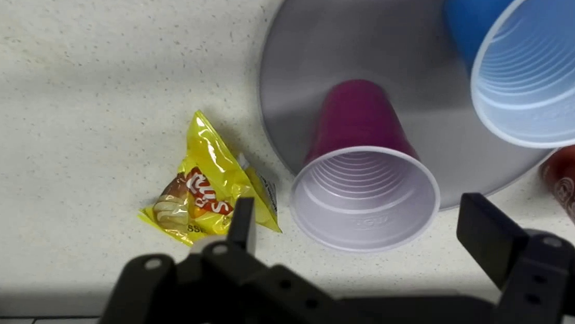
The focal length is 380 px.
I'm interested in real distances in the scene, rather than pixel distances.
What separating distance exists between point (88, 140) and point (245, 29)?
19.8cm

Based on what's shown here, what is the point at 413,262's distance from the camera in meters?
0.454

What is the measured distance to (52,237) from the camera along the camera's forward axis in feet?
1.534

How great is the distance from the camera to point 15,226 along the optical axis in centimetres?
45.8

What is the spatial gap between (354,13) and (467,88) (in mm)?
114

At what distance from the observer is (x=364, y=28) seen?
0.944 feet

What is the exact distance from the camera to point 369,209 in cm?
28.4

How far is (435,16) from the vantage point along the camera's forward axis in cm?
27.9

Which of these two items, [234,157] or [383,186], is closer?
[383,186]

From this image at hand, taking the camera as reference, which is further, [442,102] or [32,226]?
[32,226]

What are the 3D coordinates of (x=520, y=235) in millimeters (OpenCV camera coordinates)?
(74, 23, 120)

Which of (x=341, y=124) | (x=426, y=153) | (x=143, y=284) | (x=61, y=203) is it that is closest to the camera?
(x=143, y=284)

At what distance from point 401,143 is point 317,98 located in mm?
121

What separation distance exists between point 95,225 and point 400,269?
37.2 cm

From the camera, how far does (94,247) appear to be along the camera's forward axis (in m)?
0.474

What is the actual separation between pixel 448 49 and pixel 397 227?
0.469ft

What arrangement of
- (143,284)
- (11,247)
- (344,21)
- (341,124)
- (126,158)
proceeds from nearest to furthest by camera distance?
(143,284) < (341,124) < (344,21) < (126,158) < (11,247)

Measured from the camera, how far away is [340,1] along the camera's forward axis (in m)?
0.277

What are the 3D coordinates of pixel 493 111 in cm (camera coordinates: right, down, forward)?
(11.6, -2.8, 21.3)

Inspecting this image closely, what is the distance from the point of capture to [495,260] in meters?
0.132

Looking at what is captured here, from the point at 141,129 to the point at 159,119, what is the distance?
0.074 feet

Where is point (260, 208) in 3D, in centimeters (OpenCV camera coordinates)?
(-2.5, 4.2, 33.9)

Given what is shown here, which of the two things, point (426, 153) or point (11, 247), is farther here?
point (11, 247)
